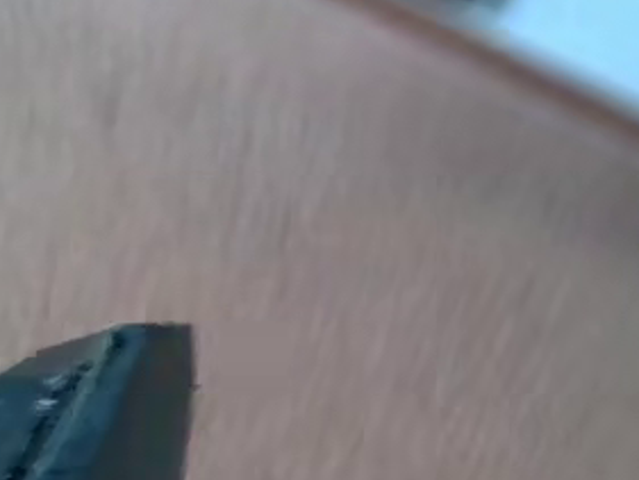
By my estimate, the surface at (205, 224) is 235 mm from the camera.
By my estimate, the surface at (631, 189) is 316 mm from the camera.
By my estimate, the surface at (460, 214) is 273 mm from the camera.
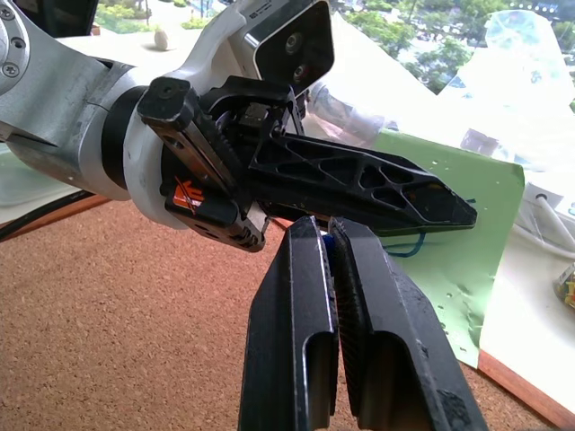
By my estimate, the green note at (458, 242) is 115 mm from the camera.
By my estimate, the surface at (49, 217) is 279 mm from the camera.
By my estimate, the surface at (137, 389) is 193 mm from the camera.
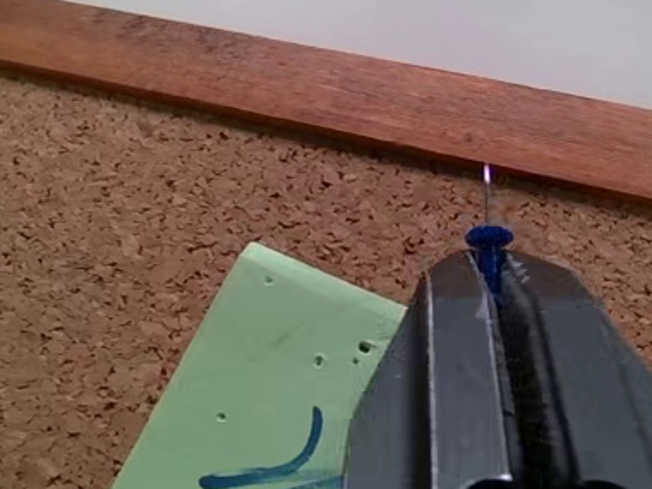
By my estimate, the blue pushpin at (489, 241) is 98 mm from the camera.
By my estimate, the surface at (426, 297) is 84 mm from the camera.
By my estimate, the surface at (67, 465) is 97 mm from the camera.
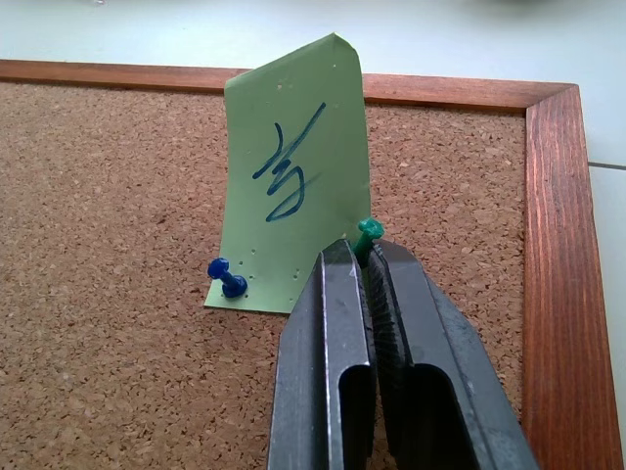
By my estimate, the green pushpin at (367, 233) is 97 mm from the camera.
By my estimate, the green note at (290, 186) is 112 mm from the camera.
By my estimate, the surface at (144, 162) is 156 mm from the camera.
